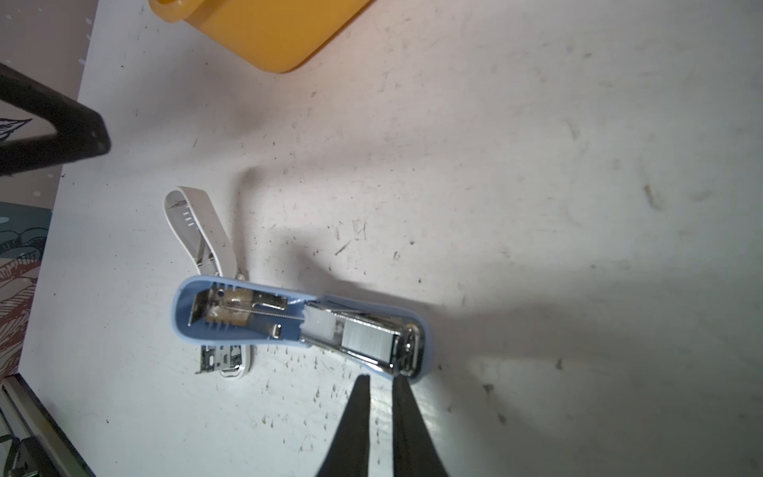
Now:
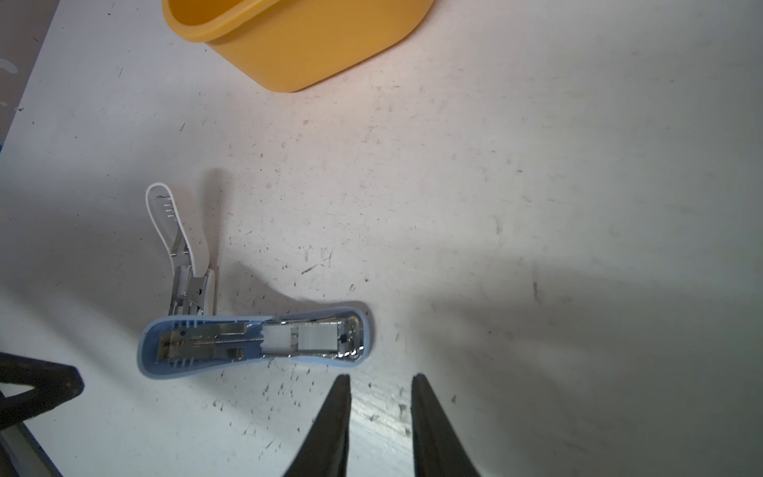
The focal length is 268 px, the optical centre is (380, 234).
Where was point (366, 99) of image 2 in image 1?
[375, 45]
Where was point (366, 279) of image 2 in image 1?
[412, 242]
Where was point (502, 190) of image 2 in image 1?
[569, 85]
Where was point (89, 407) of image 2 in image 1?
[145, 444]
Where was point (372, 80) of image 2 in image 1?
[378, 24]
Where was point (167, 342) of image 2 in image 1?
moved
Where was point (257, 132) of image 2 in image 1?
[266, 121]
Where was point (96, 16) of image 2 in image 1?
[111, 73]
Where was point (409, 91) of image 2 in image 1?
[422, 18]
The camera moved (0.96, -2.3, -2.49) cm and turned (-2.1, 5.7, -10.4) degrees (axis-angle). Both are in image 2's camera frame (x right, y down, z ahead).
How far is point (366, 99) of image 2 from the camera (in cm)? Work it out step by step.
In image 1: (375, 45)
Lens distortion: small, but non-square pixels can throw off triangulation
Depth ≈ 16.8 cm
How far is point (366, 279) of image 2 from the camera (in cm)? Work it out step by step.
In image 1: (412, 242)
Lens distortion: small
Corrected for the turn = (412, 242) rotated by (2.1, -5.7, 10.4) degrees = (384, 235)
Shift in y = 235 - 279 = -44 px
Pixels from centre = 235 - 234 = 1 px
Depth = (focal length · move down - pixels from centre · move ahead) / shift = (268 · (-2.3) - 1 · (-2.49)) / (-44) = (-616.4 - (-2.49)) / (-44) = -613.91 / (-44) = 14.0 cm
